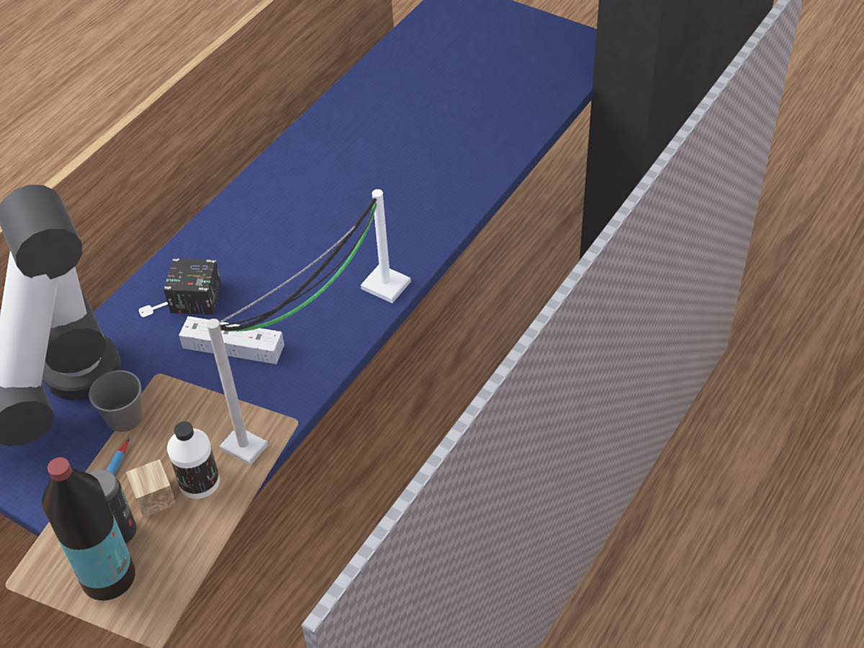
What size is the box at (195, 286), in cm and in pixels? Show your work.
Real size ≈ 10.3 cm
Edge pixels: (165, 285), (220, 287)
Size in pixels = √((220 - 165)² + (287 - 285)²) = 55 px
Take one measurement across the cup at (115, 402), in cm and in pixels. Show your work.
Real size ≈ 10.6 cm
Edge pixels: (114, 371), (117, 431)
Size in pixels = √((117 - 114)² + (431 - 371)²) = 60 px
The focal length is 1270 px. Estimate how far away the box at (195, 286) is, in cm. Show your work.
Depth = focal length × real size / size in pixels = 1270 × 10.3 / 55 = 237.8 cm
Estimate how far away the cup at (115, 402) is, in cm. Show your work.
Depth = focal length × real size / size in pixels = 1270 × 10.6 / 60 = 224.4 cm
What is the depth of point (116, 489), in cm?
199.5
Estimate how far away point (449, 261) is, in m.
2.49
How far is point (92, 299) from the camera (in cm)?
269.7
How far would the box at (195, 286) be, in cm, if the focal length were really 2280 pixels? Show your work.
Depth = focal length × real size / size in pixels = 2280 × 10.3 / 55 = 427.0 cm
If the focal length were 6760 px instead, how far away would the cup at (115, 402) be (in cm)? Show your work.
Depth = focal length × real size / size in pixels = 6760 × 10.6 / 60 = 1194.3 cm
